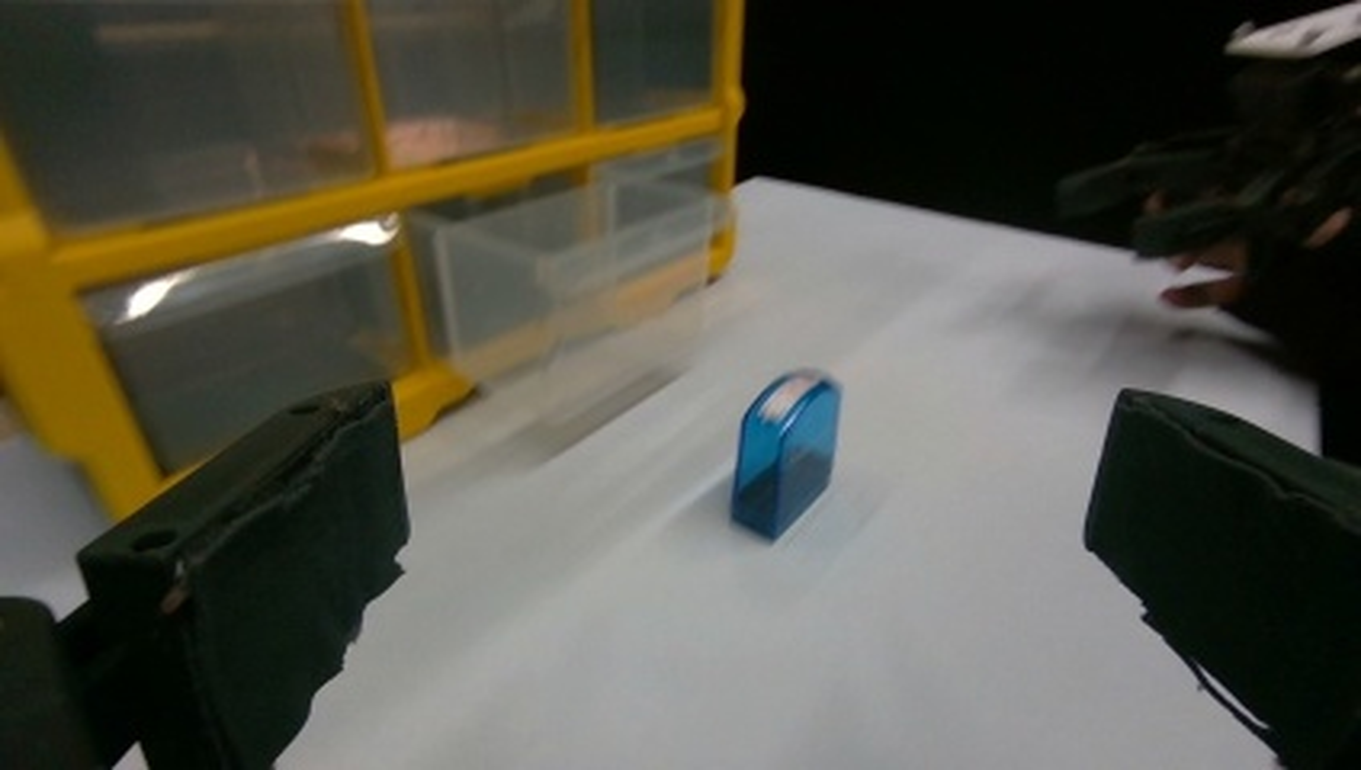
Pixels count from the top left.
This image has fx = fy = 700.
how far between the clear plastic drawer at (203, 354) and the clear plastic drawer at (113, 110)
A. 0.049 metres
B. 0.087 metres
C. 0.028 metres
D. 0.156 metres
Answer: B
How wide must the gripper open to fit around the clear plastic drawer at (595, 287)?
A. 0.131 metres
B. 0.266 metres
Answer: A
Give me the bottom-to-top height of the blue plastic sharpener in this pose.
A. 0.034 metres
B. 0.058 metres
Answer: B
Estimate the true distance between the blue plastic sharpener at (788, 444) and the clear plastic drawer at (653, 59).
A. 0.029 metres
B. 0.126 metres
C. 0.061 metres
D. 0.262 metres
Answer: D
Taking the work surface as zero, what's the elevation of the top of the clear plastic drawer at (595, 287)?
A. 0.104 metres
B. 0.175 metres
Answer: A
